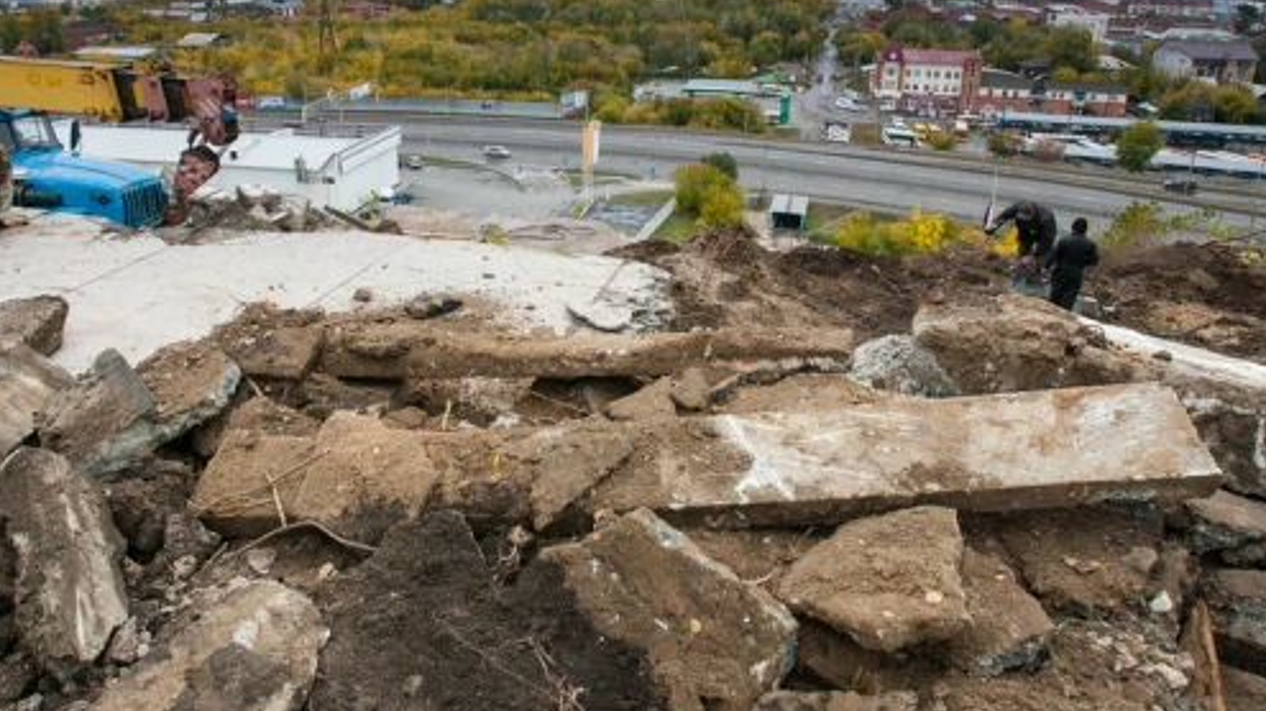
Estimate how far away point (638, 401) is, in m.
4.098
